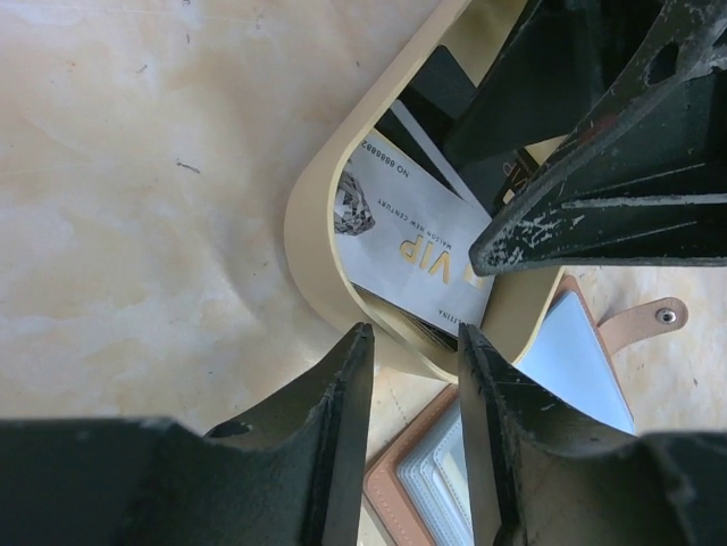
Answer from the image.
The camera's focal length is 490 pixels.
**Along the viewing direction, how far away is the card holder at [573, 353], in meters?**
I'd say 0.24 m.

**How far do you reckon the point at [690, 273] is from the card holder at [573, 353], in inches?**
Straight line: 7 in.

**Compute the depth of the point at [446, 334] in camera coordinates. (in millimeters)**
Roughly 199 mm.

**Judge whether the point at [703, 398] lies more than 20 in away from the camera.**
Nope.

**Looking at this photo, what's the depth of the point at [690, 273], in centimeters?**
Estimated at 34 cm.

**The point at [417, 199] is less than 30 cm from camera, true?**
Yep.

